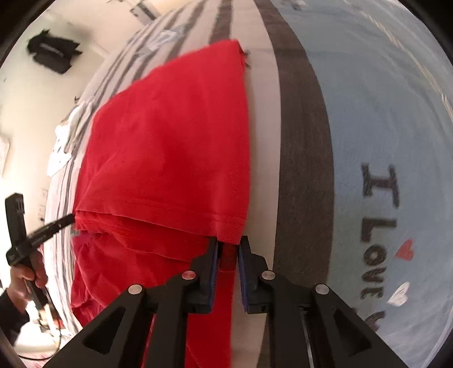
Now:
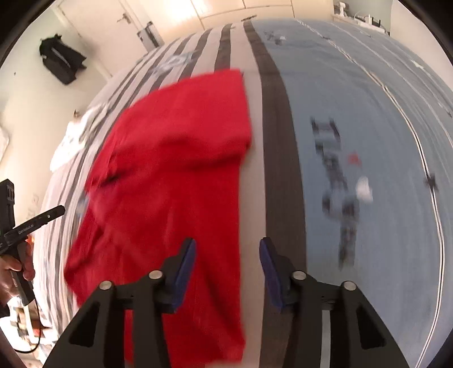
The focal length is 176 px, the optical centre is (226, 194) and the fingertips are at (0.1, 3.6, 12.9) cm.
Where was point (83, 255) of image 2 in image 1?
[83, 299]
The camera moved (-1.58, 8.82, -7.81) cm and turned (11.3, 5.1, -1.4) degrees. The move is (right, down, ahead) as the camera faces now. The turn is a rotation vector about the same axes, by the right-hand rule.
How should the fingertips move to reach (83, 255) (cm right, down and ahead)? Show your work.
In image 1: (83, 299)
Lens distortion: too large to triangulate
Depth by eye ≈ 20.9 cm
Right of the camera ≈ -24.2 cm
Down from the camera ≈ 10.4 cm
From the fingertips = (right, down, depth) - fingertips = (-24.2, 10.4, 20.9) - (0.1, 3.6, 12.9) = (-24.3, 6.8, 8.0) cm
Between the fingers? no
